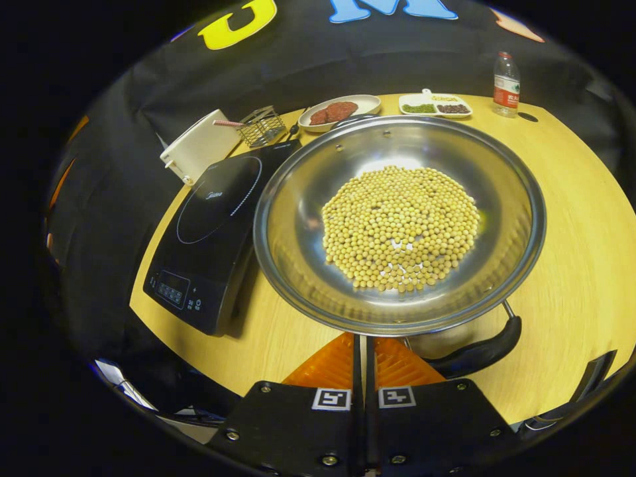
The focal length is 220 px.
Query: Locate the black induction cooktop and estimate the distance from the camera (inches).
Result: (x=214, y=219), 11.5 inches
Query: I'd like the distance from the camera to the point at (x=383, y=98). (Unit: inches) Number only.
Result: 17.9
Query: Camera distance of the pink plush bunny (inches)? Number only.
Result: Not in view.
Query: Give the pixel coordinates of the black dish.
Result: Not in view.
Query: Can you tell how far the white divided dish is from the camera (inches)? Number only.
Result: 13.3
